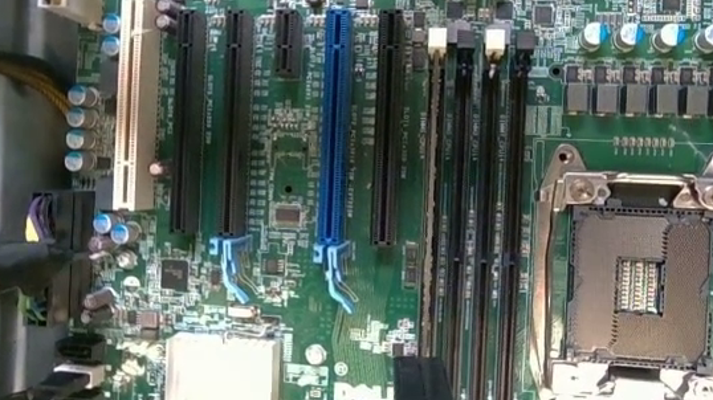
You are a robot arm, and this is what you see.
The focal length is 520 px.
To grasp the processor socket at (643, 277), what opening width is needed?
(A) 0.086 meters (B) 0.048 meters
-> B
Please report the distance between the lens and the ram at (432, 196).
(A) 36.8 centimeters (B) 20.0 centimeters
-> B
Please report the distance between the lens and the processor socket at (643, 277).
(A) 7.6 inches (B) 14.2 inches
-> A
